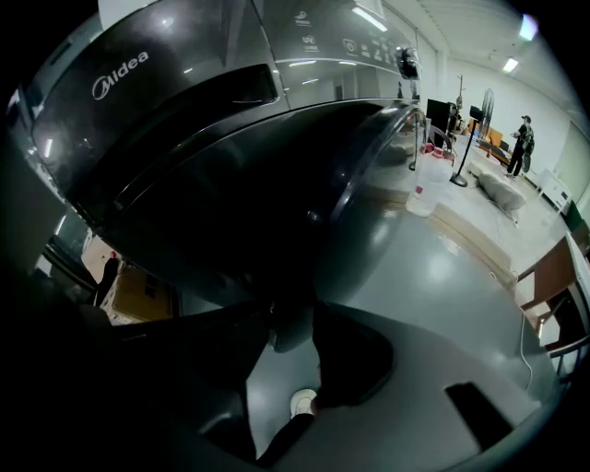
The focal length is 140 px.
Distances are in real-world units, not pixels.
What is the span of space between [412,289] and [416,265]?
15.1 cm

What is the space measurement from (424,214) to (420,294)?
69.6 centimetres

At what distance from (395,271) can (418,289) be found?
16.2 cm

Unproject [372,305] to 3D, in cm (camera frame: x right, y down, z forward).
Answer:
(37.2, 34.8, 58.5)

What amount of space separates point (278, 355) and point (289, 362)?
0.200 feet

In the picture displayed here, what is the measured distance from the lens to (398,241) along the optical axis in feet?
2.442

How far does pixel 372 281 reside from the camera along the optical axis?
0.651m

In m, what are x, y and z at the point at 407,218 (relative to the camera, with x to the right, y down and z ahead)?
(0.785, -0.117, 0.834)

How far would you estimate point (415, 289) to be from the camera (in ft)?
1.847

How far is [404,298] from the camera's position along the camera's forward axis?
1.820 feet

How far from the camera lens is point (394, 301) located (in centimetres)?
56.5

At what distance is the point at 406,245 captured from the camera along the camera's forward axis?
71.7cm

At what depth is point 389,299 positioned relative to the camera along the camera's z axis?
1.902ft

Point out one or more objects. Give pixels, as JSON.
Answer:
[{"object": "washer", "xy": [139, 102]}]

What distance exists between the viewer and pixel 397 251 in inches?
27.96
